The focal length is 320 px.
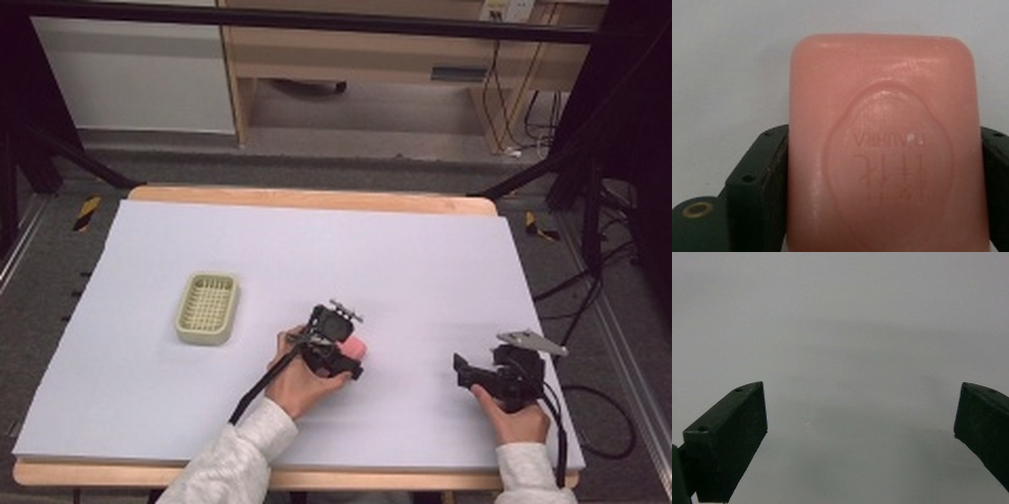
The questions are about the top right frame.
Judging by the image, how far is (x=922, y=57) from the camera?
0.269ft

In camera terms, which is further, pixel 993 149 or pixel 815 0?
pixel 815 0

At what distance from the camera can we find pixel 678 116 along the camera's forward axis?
111 millimetres

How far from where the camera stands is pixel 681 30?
0.117 meters

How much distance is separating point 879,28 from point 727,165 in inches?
2.84

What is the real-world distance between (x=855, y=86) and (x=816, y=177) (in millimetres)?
24

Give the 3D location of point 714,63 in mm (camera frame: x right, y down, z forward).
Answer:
(-45, -22, 115)

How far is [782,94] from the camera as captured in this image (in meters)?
0.113

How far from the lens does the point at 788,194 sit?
0.082 m

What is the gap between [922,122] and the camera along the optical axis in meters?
0.079

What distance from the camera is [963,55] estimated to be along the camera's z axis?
0.272 ft

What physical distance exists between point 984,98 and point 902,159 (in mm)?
54

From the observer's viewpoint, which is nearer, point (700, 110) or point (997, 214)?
point (997, 214)

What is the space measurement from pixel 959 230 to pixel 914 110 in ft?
0.102

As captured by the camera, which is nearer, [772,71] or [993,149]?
[993,149]

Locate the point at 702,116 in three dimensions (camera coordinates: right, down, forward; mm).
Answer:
(-48, -3, 111)

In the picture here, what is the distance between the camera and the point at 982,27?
11.9 cm

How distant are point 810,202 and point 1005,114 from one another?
0.254 ft

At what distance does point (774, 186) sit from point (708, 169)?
0.044m

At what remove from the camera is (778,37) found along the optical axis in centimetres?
11.7

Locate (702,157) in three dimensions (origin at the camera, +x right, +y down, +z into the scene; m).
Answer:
(-0.046, 0.011, 0.108)
